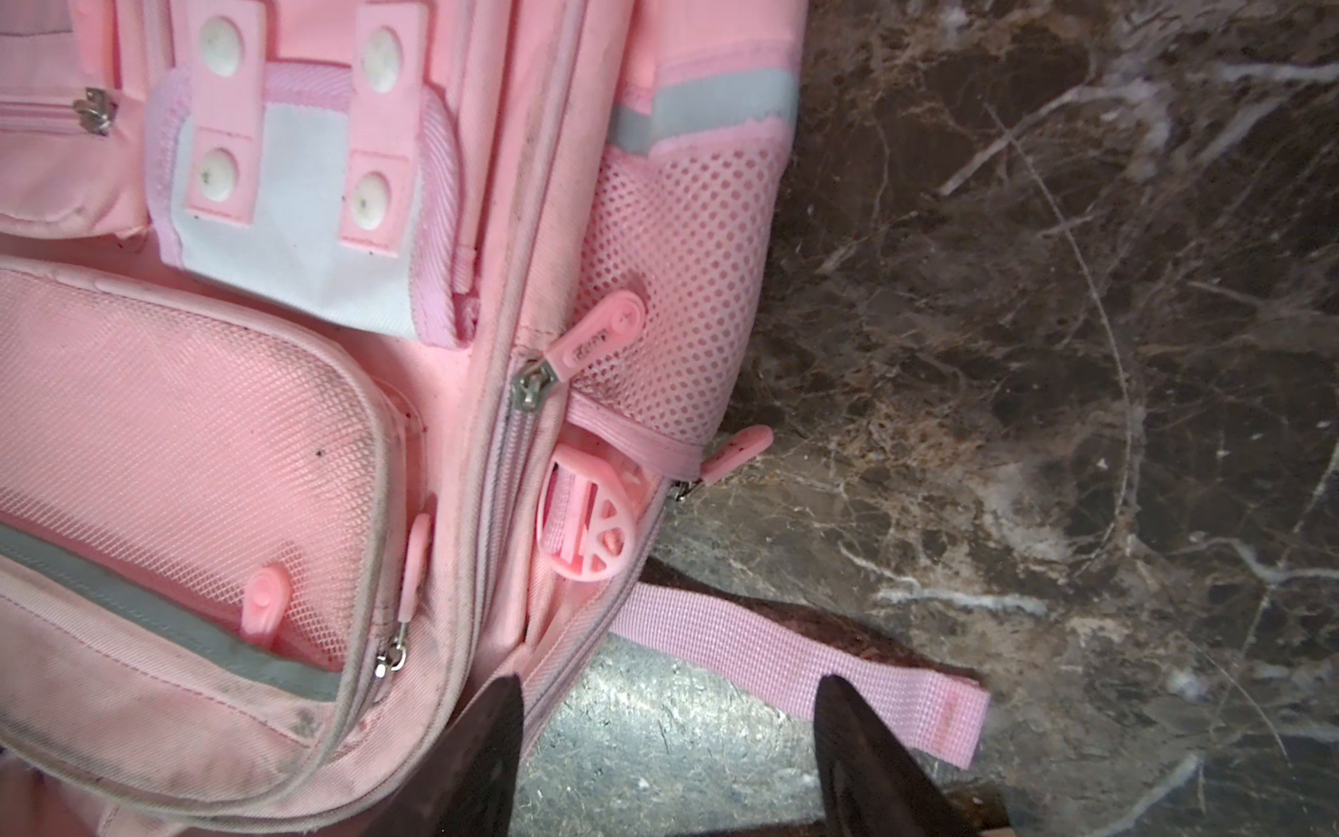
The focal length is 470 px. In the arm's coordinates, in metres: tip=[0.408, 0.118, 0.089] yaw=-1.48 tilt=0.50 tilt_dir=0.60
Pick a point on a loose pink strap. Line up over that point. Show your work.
Loose pink strap: at (761, 653)
Going straight down, the gripper lands at: (713, 580)
Offset right in the image ≈ 0.017 m
Offset up in the image ≈ -0.023 m
Image right, in the arm's axes = (cos(yaw), sin(yaw)) = (cos(-1.48), sin(-1.48)) = (0.091, -0.996)
Image up, in the arm's axes = (-sin(yaw), cos(yaw)) = (0.996, 0.091)
Move = offset right * image right + offset up * image up = 0.017 * (0.091, -0.996) + (-0.023) * (0.996, 0.091) = (-0.021, -0.019) m
New position = tip + move = (0.408, 0.118) + (-0.021, -0.019) = (0.387, 0.099) m
Length of the move = sqrt((-0.021)^2 + (-0.019)^2) = 0.028 m
Lined up before the move (within 0.02 m)? 0.028 >= 0.02, so no
